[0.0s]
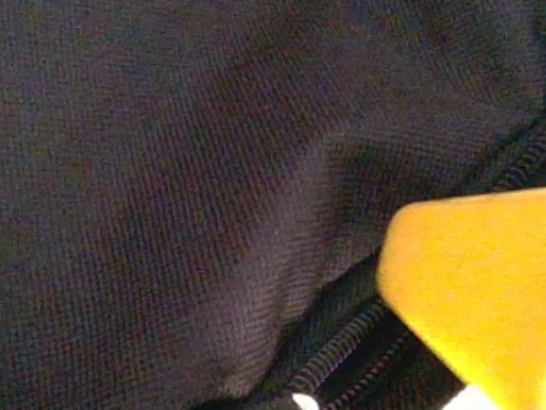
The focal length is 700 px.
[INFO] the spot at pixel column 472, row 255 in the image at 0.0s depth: 101 millimeters
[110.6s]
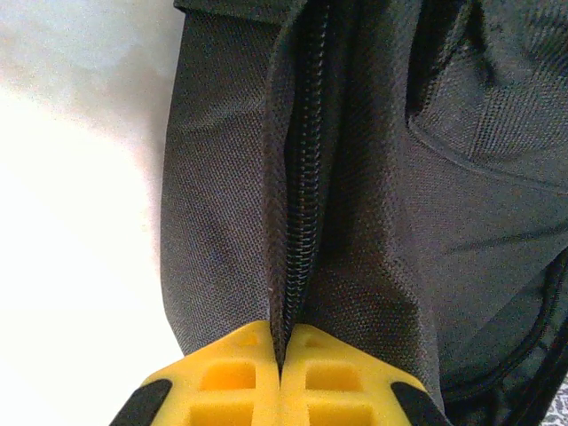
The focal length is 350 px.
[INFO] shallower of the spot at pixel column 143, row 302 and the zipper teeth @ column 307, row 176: the zipper teeth @ column 307, row 176
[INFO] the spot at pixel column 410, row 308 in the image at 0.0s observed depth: 109 millimeters
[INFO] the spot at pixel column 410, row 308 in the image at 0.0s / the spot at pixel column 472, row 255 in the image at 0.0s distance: 14 millimeters
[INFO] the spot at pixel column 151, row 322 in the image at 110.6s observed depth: 185 millimeters
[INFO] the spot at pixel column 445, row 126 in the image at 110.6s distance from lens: 146 millimeters
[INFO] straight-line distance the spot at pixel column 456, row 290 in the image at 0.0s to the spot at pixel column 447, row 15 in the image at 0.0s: 115 millimeters
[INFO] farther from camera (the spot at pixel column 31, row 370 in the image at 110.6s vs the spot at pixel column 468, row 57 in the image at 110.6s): the spot at pixel column 31, row 370 in the image at 110.6s
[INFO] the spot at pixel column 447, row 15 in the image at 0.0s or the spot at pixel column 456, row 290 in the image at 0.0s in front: the spot at pixel column 456, row 290 in the image at 0.0s
